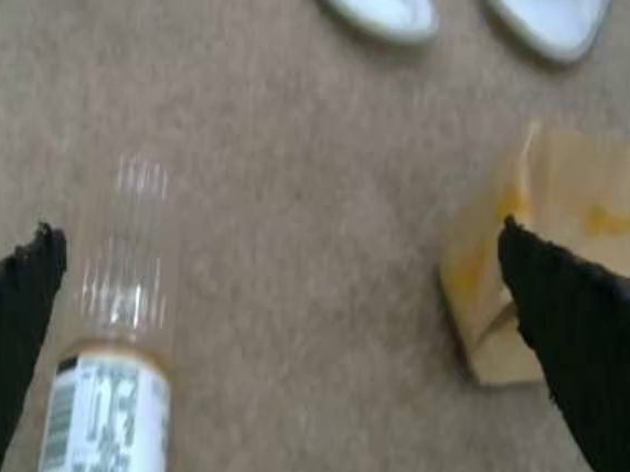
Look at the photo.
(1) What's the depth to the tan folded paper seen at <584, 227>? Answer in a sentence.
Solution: The tan folded paper seen at <584, 227> appears at a camera distance of 358 millimetres.
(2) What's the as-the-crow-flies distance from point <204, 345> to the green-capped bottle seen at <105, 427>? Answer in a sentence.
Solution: Going straight from point <204, 345> to the green-capped bottle seen at <105, 427> covers 88 millimetres.
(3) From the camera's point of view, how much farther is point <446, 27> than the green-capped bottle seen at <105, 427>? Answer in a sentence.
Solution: The offset in depth of point <446, 27> relative to the green-capped bottle seen at <105, 427> is 312 millimetres.
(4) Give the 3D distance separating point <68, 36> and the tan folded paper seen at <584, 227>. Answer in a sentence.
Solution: The distance of point <68, 36> from the tan folded paper seen at <584, 227> is about 344 millimetres.
